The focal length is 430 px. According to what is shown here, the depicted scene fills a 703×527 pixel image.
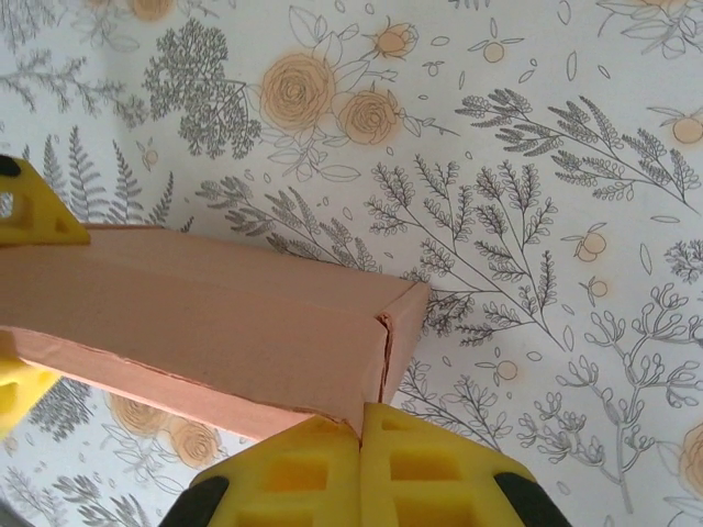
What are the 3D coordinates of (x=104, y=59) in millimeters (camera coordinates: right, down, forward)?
(-146, -119, 247)

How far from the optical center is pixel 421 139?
20.7 cm

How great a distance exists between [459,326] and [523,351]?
31mm

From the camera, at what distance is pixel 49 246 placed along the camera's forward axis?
14.4 cm

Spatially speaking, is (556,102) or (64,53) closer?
(556,102)

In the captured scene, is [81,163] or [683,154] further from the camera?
[81,163]

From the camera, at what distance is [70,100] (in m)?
0.253

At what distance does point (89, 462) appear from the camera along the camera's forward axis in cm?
25.5

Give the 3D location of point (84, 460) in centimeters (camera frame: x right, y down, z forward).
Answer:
(-16.4, 11.9, 25.6)

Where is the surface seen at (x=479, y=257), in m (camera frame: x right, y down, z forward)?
(0.059, -0.003, 0.202)

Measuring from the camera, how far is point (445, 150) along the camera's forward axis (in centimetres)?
20.5

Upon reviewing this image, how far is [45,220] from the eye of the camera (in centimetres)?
13.9

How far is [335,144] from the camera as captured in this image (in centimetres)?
21.7

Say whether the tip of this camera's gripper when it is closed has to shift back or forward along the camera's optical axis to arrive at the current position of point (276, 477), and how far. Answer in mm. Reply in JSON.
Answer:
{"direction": "back", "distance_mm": 23}

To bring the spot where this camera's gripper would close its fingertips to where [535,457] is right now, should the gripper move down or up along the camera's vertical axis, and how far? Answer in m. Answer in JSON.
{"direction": "down", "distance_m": 0.055}

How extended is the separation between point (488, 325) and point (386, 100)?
120 mm

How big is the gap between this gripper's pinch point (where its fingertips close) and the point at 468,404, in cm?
12.7

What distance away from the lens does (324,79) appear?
0.714 feet

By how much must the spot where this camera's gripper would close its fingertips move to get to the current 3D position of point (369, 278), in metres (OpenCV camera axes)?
(0.005, -0.029, 0.098)

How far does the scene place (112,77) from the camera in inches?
9.70

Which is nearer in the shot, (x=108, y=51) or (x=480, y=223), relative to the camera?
(x=480, y=223)

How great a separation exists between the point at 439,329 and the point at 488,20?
0.148m

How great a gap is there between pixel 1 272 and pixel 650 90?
255 mm

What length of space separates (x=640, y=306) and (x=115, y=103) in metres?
0.293

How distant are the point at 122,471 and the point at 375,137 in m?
0.239
